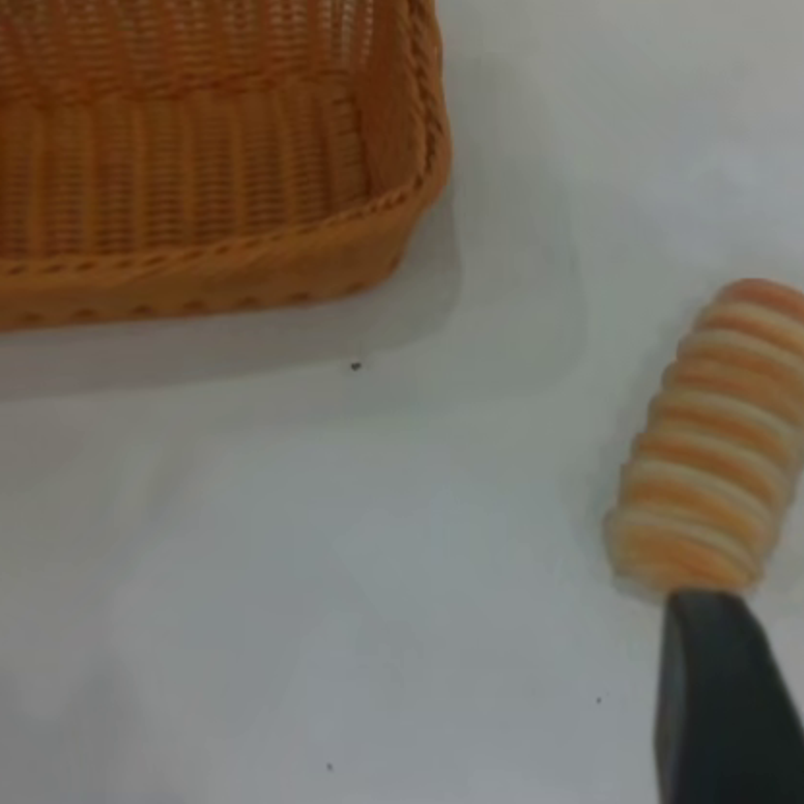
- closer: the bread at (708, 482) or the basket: The bread.
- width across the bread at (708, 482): 62 mm.
